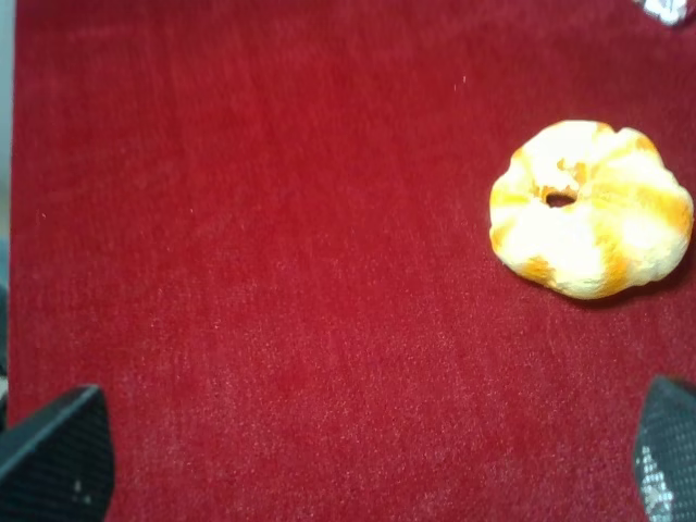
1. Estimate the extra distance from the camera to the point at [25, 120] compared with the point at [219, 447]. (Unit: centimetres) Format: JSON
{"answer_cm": 9.9}
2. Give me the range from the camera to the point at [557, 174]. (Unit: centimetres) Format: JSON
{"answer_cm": 39.7}
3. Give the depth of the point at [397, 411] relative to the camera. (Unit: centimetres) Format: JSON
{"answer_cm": 36.8}
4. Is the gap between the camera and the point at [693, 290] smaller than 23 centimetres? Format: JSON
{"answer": false}
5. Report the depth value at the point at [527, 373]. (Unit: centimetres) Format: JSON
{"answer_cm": 37.0}
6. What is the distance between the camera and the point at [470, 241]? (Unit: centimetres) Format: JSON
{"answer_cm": 40.3}
